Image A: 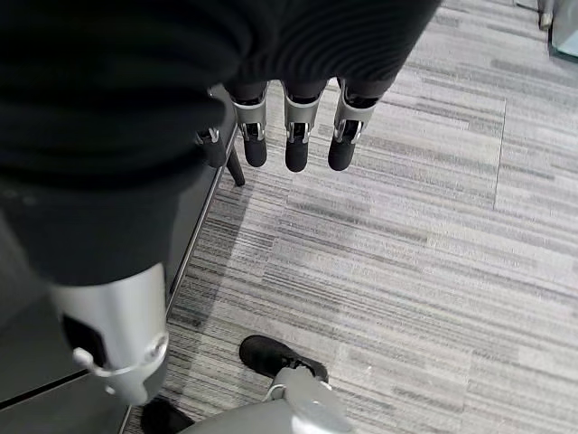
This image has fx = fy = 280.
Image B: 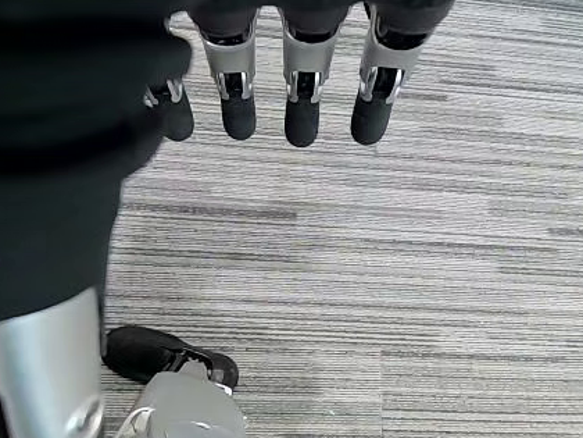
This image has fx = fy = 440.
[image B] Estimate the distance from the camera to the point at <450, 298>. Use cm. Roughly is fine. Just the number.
65
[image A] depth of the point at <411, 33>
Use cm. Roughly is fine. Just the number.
7
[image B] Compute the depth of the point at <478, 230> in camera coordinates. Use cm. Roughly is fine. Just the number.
68
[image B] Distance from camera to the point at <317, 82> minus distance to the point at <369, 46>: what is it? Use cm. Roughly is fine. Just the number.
4
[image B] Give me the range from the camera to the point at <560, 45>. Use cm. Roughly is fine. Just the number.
81
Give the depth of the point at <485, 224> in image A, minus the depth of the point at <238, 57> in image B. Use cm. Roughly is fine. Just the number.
47
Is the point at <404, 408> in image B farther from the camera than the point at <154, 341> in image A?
Yes.
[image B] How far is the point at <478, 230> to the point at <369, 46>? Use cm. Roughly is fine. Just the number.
61
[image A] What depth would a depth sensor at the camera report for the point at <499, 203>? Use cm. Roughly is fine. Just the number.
63
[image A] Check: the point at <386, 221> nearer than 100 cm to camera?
Yes.
